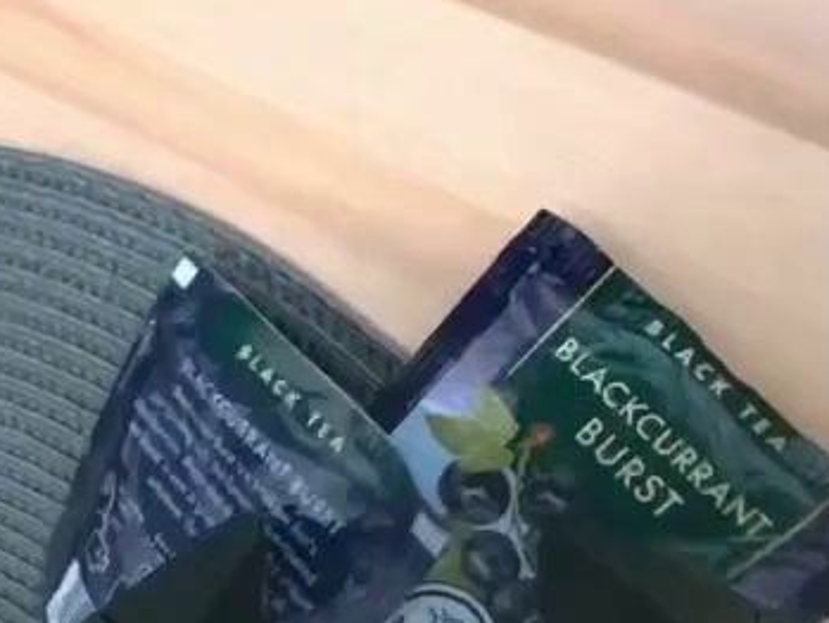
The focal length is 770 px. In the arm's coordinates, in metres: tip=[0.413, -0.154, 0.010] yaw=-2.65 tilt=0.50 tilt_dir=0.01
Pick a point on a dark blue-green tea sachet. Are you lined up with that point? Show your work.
Dark blue-green tea sachet: pixel (571, 410)
Where the gripper would land: (415, 544)
Offset right in the picture ~ 0.019 m
Offset up in the picture ~ 0.019 m
Picture right, in the arm's axes = (cos(yaw), sin(yaw)) = (cos(-2.65), sin(-2.65)) = (-0.882, -0.472)
Picture up, in the arm's axes = (-sin(yaw), cos(yaw)) = (0.472, -0.882)
Move = offset right * picture right + offset up * picture up = 0.019 * (-0.882, -0.472) + 0.019 * (0.472, -0.882) = (-0.008, -0.026) m
Goal = tip + move = (0.413, -0.154) + (-0.008, -0.026) = (0.405, -0.180) m
Length of the move = sqrt((-0.008)**2 + (-0.026)**2) = 0.027 m
Lined up (within 0.02 m)? 0.027 >= 0.02, so no
